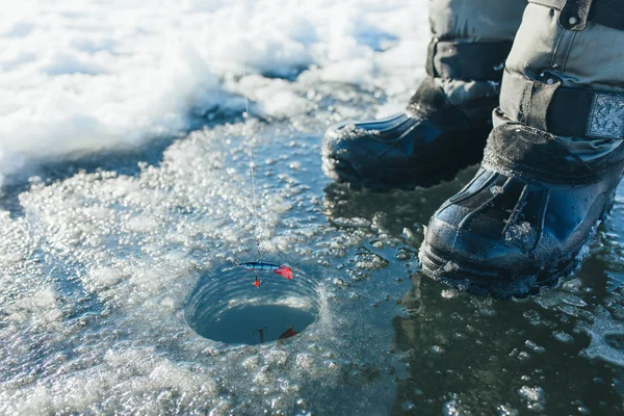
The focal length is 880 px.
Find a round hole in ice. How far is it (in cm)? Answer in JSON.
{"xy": [251, 306], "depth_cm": 100.3}
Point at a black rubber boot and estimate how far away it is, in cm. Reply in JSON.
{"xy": [410, 144], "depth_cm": 118.8}
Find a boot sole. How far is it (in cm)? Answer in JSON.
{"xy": [501, 277], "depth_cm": 95.9}
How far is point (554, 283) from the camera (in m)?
0.977
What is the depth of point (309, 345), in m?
0.915
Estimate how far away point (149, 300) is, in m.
0.981
